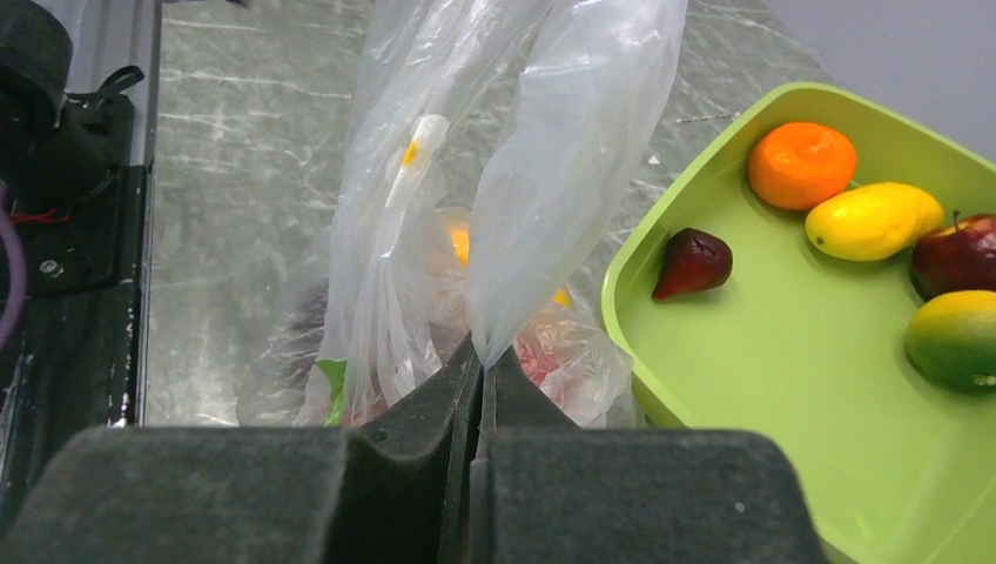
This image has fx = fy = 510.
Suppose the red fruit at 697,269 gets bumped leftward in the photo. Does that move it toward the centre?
yes

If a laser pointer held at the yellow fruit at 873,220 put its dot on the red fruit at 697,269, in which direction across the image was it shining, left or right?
left

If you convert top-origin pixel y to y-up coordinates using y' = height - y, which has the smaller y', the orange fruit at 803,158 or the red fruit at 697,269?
the red fruit

